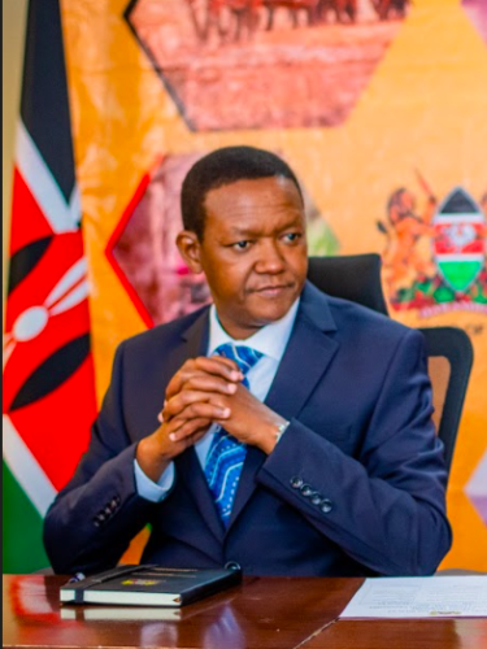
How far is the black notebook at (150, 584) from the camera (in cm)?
242.1
